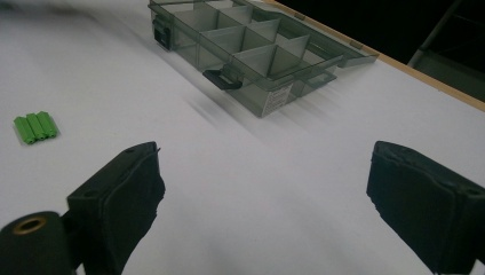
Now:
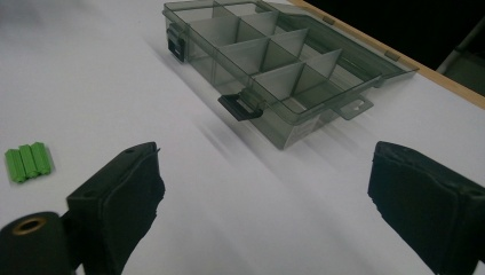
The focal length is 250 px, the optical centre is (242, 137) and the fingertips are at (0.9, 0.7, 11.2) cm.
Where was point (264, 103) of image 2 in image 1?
[243, 76]
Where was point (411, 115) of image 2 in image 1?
[372, 91]
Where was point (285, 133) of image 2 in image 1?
[262, 102]
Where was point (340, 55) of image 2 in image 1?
[308, 41]
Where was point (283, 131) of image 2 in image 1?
[260, 102]
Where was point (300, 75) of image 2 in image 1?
[274, 55]
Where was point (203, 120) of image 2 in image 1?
[189, 96]
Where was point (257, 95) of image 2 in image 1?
[237, 69]
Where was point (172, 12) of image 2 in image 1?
[158, 5]
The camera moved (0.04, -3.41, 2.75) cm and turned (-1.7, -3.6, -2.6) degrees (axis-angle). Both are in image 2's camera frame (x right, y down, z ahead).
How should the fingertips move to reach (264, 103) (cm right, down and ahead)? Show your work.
Match in image 1: (243, 76)
Lens distortion: small
Corrected for the turn = (243, 76) rotated by (1.7, 3.6, 2.6) degrees = (262, 68)
Shift in y = 68 − 103 = -35 px
Pixels from centre = 68 − 137 = -69 px
Depth = (focal length × move down − pixels from centre × move ahead) / shift = (250 × (-3.41) − (-69) × 2.75) / (-35) = (-852.5 − (-189.75)) / (-35) = -662.75 / (-35) = 18.9 cm
Right of the camera = (x − centre x) × depth / focal length = (264 − 242) × 18.9 / 250 = 1.7 cm
Down from the camera = (y − centre y) × depth / focal length = (103 − 137) × 18.9 / 250 = -2.6 cm
Offset = (right, down, depth) − fingertips = (1.7, -2.6, 18.9) − (0.9, 0.7, 11.2) = (0.8, -3.3, 7.7) cm
Would the fingertips close on that exact spot? no
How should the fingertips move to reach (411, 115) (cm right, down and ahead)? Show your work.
Match in image 1: (372, 91)
Lens distortion: small
Corrected for the turn = (372, 91) rotated by (1.7, 3.6, 2.6) degrees = (396, 88)
Shift in y = 88 − 115 = -27 px
Pixels from centre = 88 − 137 = -49 px
Depth = (focal length × move down − pixels from centre × move ahead) / shift = (250 × (-3.41) − (-49) × 2.75) / (-27) = (-852.5 − (-134.75)) / (-27) = -717.75 / (-27) = 26.6 cm
Right of the camera ≈ 18.2 cm
Down from the camera ≈ -2.4 cm
Offset = (right, down, depth) − fingertips = (18.2, -2.4, 26.6) − (0.9, 0.7, 11.2) = (17.3, -3.1, 15.4) cm
Would the fingertips close on that exact spot? no
